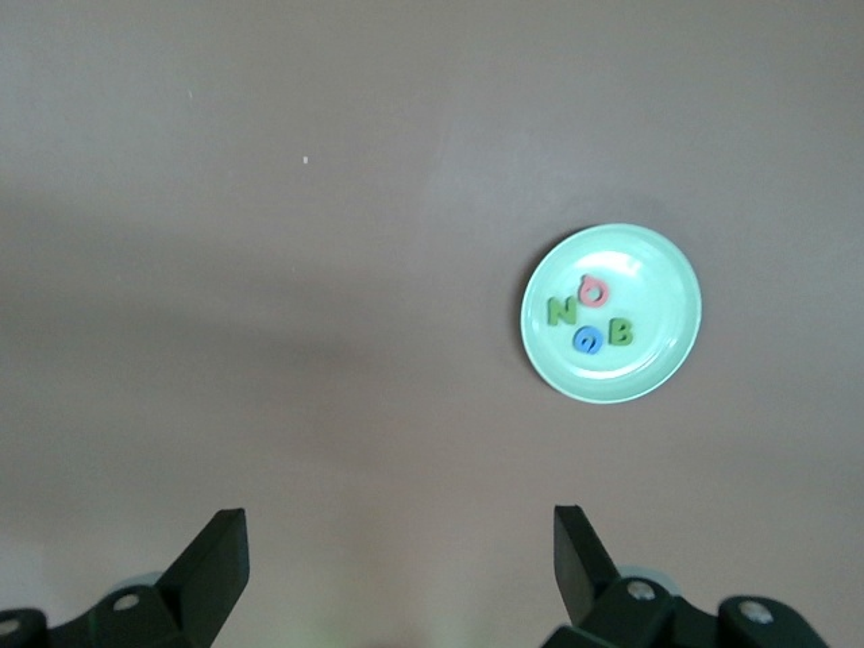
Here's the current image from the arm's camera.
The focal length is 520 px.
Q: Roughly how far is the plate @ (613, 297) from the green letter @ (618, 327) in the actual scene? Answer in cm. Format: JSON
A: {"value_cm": 3.4}
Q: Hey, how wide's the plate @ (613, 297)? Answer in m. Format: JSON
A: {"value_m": 0.197}
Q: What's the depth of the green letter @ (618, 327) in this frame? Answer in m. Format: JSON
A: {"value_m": 0.587}
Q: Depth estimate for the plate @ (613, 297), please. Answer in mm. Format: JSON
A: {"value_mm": 583}
